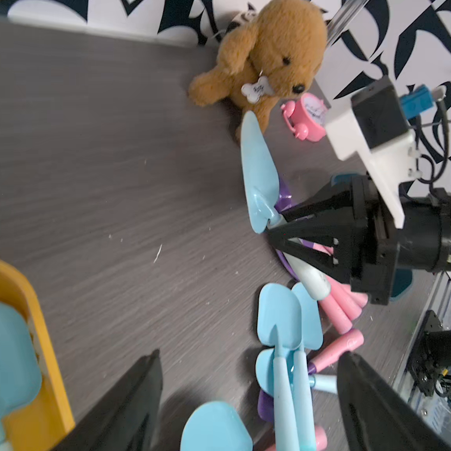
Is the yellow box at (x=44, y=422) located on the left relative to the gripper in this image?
yes
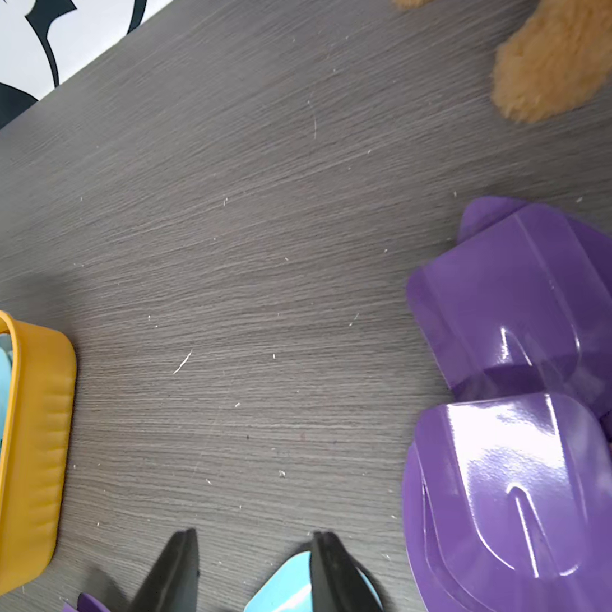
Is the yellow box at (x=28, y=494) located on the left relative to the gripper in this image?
yes
